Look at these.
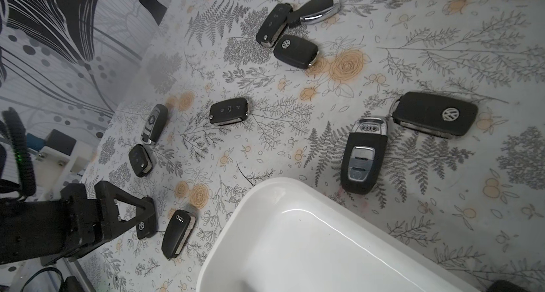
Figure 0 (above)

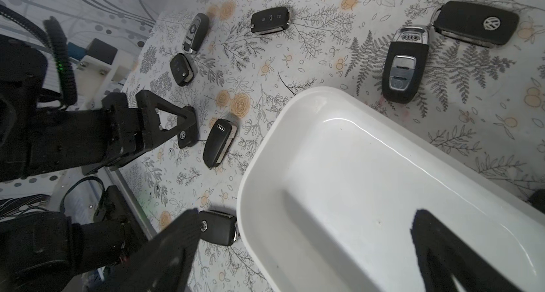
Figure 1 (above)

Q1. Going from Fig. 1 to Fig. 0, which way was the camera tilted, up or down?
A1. up

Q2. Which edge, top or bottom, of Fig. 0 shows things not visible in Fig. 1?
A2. top

